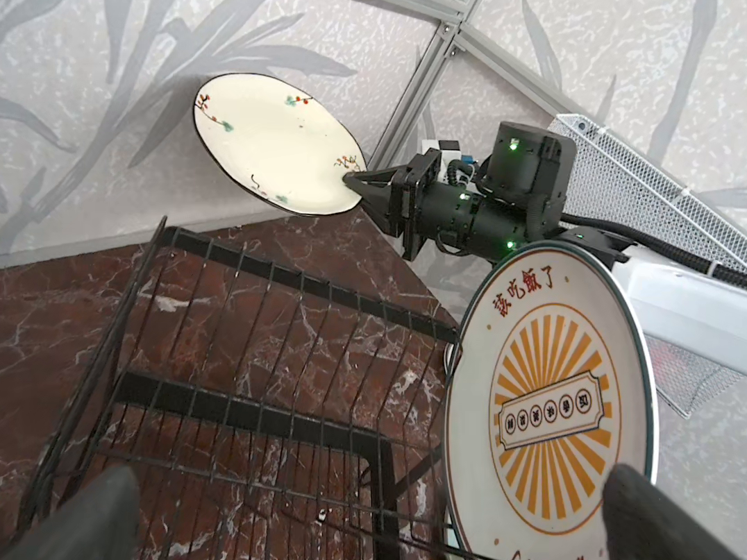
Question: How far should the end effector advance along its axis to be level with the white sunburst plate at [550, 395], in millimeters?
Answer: That'd be 150 mm.

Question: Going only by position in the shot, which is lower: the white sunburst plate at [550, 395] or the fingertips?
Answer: In the shot, the fingertips appear lower than the white sunburst plate at [550, 395].

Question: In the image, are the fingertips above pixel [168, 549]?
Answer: Yes.

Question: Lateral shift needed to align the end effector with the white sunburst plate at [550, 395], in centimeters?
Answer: About 11.2 cm to the right, I think.

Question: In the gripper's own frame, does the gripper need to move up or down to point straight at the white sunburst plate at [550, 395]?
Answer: Shift down.

